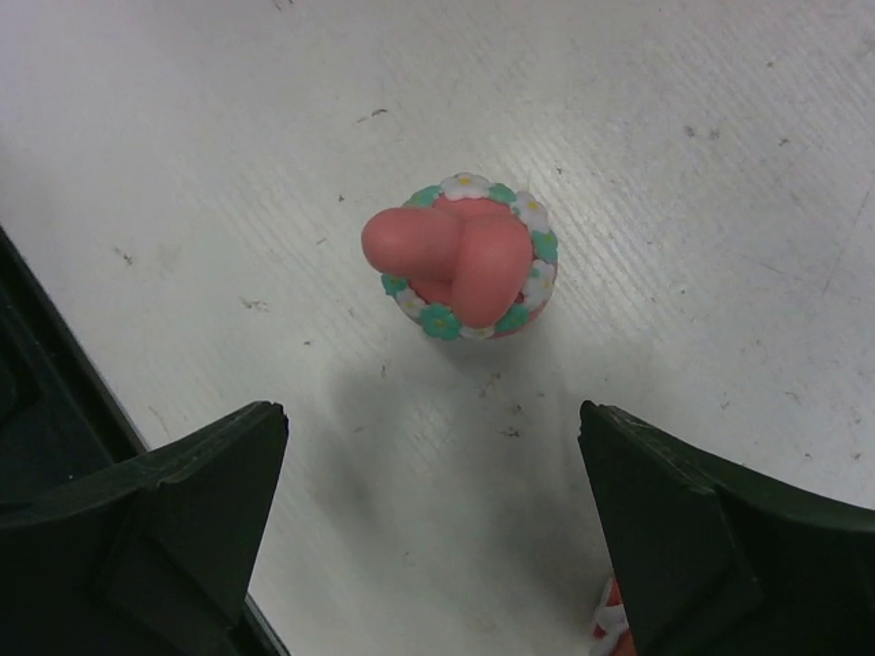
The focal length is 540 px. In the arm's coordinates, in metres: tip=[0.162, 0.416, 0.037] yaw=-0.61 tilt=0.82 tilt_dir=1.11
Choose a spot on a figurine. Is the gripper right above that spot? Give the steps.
Figurine: pixel (466, 253)
Going straight down, the gripper lands at: (438, 378)
Gap right in the picture ≈ 0.016 m
Gap up in the picture ≈ 0.035 m
Picture right, in the arm's axes = (cos(yaw), sin(yaw)) = (cos(-0.61), sin(-0.61)) = (0.820, -0.573)
Picture up, in the arm's axes = (-sin(yaw), cos(yaw)) = (0.573, 0.820)
Move = gap right × picture right + gap up × picture up = 0.016 × (0.820, -0.573) + 0.035 × (0.573, 0.820) = (0.033, 0.020) m
Goal = tip + move = (0.162, 0.416) + (0.033, 0.020) = (0.195, 0.436) m
Distance to move = √(0.033² + 0.020²) = 0.039 m
Lined up (within 0.02 m)? 0.039 ≥ 0.02, so no
